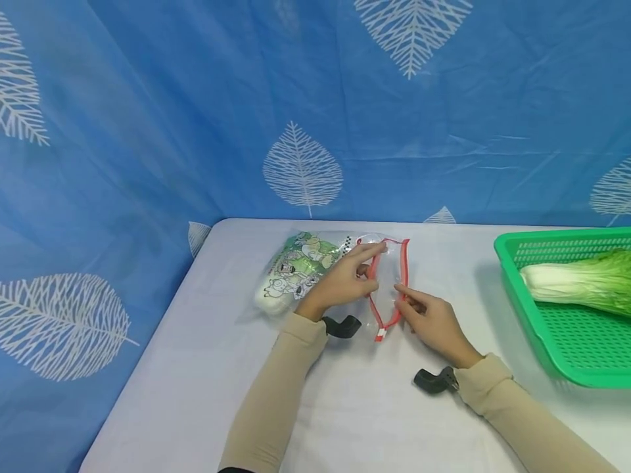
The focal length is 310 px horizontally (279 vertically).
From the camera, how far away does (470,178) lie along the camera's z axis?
0.604 m

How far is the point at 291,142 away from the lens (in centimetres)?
58.5

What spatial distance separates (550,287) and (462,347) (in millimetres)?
187

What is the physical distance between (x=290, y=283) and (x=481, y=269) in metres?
0.375

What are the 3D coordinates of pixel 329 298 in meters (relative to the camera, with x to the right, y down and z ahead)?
(0.021, 0.102, 0.454)

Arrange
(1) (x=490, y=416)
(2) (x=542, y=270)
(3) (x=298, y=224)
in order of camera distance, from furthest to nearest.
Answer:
(3) (x=298, y=224) > (2) (x=542, y=270) > (1) (x=490, y=416)

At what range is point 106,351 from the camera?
467 mm

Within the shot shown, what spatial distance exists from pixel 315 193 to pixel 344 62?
293mm

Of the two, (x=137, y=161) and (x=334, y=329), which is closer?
(x=334, y=329)

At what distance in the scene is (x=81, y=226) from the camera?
1.483 feet

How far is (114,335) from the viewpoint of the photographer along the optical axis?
49.1cm

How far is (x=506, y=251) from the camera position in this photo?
50.8cm

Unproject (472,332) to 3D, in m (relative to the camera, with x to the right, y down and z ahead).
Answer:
(0.267, 0.181, 0.524)

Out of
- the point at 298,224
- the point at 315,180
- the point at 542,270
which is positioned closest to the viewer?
the point at 542,270

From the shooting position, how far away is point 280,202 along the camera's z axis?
28.37 inches

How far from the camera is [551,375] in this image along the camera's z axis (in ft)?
1.507

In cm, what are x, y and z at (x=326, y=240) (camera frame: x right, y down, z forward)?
(2.2, 1.0, 59.6)

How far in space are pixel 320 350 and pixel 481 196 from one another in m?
0.470

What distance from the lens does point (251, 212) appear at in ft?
2.463

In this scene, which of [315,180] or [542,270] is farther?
[315,180]

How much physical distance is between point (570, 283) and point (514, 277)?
0.350 feet

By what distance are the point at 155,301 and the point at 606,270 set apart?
0.790 m

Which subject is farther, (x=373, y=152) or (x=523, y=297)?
(x=373, y=152)
